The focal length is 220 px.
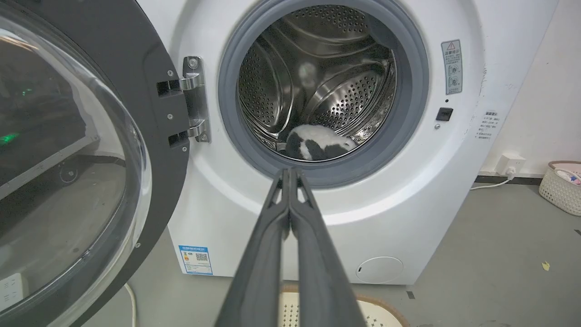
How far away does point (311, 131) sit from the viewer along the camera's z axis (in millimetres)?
587

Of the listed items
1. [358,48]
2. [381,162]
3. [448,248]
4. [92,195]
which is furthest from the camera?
[448,248]

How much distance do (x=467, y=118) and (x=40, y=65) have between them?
52.2cm

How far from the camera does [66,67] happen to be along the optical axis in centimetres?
17.3

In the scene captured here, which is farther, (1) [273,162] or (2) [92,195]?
(1) [273,162]

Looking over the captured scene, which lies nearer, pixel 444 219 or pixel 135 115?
pixel 135 115

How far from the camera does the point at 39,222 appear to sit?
0.764 feet

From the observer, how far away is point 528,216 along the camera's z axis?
33.30 inches

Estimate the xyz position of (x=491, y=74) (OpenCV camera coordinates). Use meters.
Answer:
(0.303, -0.123, 0.315)

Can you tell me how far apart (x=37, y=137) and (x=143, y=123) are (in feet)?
0.33

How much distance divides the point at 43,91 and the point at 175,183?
0.20 m

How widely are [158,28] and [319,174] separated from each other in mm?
360

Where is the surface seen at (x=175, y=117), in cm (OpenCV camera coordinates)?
(-15.9, -5.7, 31.5)

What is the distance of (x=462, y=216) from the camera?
834 mm

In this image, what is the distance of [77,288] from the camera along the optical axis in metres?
0.23

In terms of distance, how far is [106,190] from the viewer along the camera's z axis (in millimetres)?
267

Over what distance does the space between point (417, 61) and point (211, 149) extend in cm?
36.9

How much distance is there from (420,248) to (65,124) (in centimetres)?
63.6

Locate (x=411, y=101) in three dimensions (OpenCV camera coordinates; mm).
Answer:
(201, -92, 356)

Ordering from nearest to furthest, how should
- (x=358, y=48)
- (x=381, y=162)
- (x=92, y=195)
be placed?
(x=92, y=195), (x=381, y=162), (x=358, y=48)

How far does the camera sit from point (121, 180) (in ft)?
0.88

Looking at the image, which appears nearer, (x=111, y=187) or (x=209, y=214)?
(x=111, y=187)

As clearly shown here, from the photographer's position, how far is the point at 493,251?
70.2 centimetres
